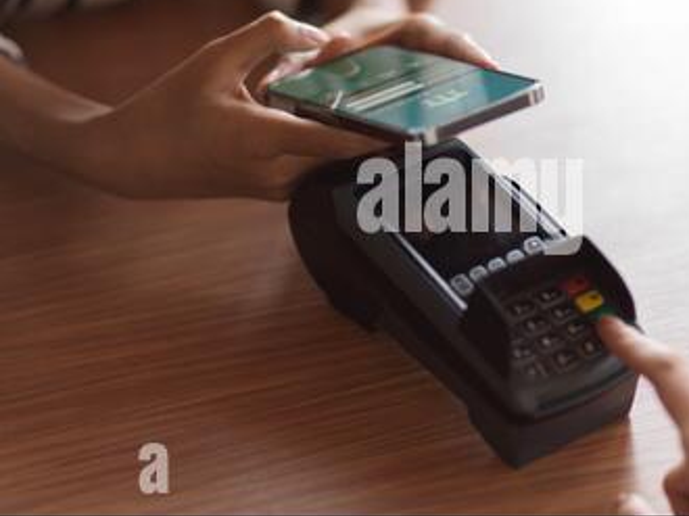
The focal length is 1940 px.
How far into the scene is the payment terminal seen at column 479, row 299, counting from the camera? Measure in cm. Just the number.
82.4
depth from camera for the smartphone seen at column 404, row 95
Measure in cm. Just the number.
86.9
In this picture, how far from the camera is pixel column 406, row 297? Measure in cm. Just the number.
86.1
Pixel column 579, row 105 or pixel column 234, row 454: which one is farther away from the camera?
pixel column 579, row 105
distance from camera to pixel column 7, row 105? Measure in cm. Just the number.
106.7
